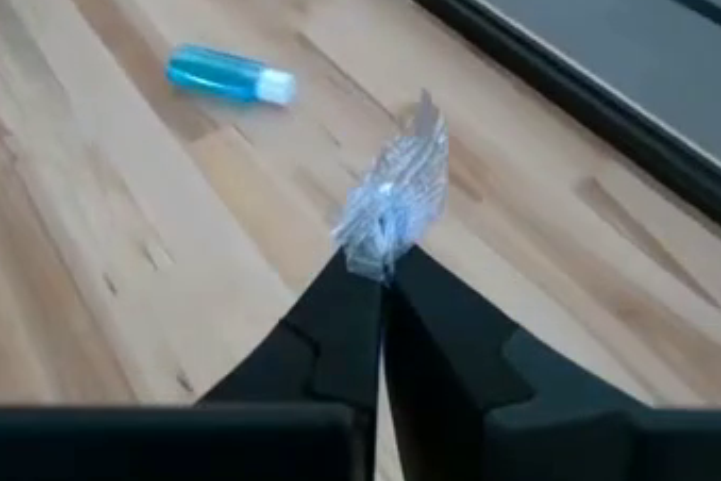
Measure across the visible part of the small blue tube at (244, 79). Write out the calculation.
Actual size ≈ 9.6 cm
Edges: (168, 62), (294, 90)
Apparent size = √((294 − 168)² + (90 − 62)²) = 129 px
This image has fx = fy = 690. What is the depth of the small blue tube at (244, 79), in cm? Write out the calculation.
Depth = focal length × actual size / apparent size = 690 × 9.6 / 129 = 51.3 cm
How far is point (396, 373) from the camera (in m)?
0.088
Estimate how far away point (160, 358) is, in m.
0.361
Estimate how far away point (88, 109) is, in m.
0.492
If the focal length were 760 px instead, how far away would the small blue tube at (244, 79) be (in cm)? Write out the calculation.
Depth = focal length × actual size / apparent size = 760 × 9.6 / 129 = 56.6 cm
